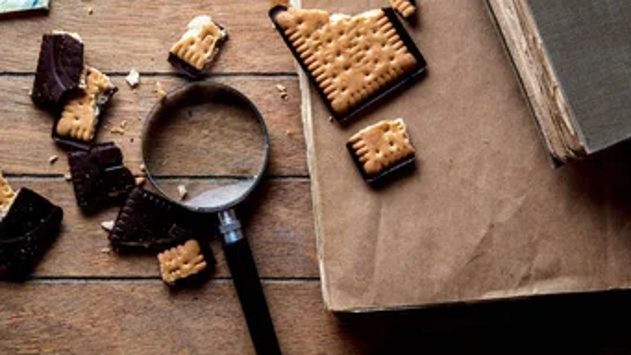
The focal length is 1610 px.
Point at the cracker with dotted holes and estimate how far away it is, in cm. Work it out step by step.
Pixel: (350, 54)
Opposite edges: (272, 21), (417, 74)
Size in the image = √((417 − 272)² + (74 − 21)²) = 154 px
Actual size ≈ 6.6 cm
Depth = focal length × actual size ÷ size in the image = 1610 × 6.6 ÷ 154 = 69.0 cm
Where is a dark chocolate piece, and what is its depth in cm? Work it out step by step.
Pixel: (26, 232)
Opposite edges: (8, 276), (43, 196)
Size in the image = √((43 − 8)² + (276 − 196)²) = 87 px
Actual size ≈ 3.8 cm
Depth = focal length × actual size ÷ size in the image = 1610 × 3.8 ÷ 87 = 70.3 cm
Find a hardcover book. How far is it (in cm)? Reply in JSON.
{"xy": [448, 122], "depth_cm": 69.5}
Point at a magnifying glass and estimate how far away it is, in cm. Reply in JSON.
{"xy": [217, 182], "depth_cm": 70.8}
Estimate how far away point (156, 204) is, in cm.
70.2
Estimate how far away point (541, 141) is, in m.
0.69
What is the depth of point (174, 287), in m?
0.71
